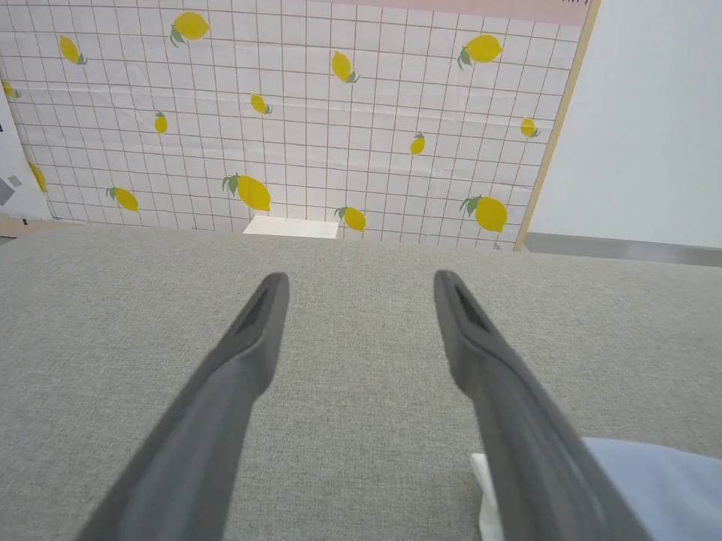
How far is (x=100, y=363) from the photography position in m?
0.235

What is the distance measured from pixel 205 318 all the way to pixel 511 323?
0.235m

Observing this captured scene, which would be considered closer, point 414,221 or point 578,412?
point 578,412

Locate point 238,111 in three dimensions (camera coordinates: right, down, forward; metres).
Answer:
(-0.254, -0.331, 0.749)

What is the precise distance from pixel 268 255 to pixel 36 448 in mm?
223

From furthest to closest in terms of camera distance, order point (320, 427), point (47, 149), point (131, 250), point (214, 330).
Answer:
point (47, 149) → point (131, 250) → point (214, 330) → point (320, 427)

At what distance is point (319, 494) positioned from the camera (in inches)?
7.17

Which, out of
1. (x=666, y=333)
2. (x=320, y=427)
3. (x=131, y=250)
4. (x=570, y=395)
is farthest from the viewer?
(x=131, y=250)

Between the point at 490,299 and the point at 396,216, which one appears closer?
the point at 490,299

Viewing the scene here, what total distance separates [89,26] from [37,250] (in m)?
0.589

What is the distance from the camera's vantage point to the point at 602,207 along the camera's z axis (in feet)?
3.327

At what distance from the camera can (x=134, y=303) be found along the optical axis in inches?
11.28

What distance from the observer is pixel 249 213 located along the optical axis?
0.878 metres

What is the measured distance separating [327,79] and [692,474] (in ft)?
2.450

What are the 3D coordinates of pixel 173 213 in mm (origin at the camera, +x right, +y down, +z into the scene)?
(-460, -142, 885)

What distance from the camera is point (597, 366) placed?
266mm

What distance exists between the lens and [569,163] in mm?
953

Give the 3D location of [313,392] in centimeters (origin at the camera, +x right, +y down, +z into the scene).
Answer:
(-3.0, 7.5, 23.0)

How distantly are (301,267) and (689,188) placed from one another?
113.9 cm

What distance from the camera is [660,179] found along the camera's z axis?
3.174 ft

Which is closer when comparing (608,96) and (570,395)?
(570,395)

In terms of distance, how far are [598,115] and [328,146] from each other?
656 millimetres

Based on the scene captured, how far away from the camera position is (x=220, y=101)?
73.8 cm
